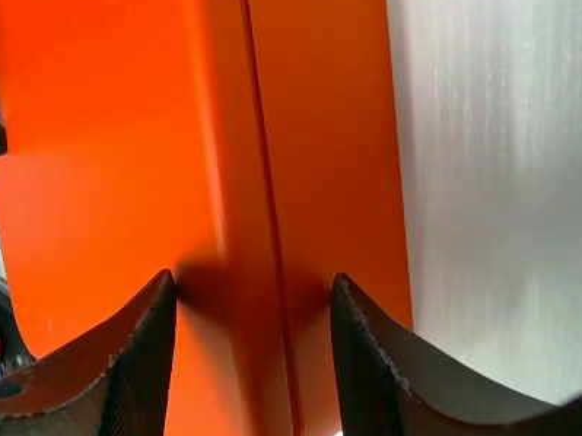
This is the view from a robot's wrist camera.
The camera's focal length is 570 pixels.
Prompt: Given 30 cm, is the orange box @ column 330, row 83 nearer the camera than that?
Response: Yep.

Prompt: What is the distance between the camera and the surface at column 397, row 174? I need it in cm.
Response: 16.3 cm.

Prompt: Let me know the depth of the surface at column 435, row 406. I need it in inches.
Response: 1.6 in.

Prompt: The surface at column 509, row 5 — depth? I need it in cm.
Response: 13.0 cm.

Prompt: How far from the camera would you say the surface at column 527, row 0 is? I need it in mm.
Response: 128 mm.

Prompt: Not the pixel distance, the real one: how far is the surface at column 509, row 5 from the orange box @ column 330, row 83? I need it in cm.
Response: 4.4 cm.

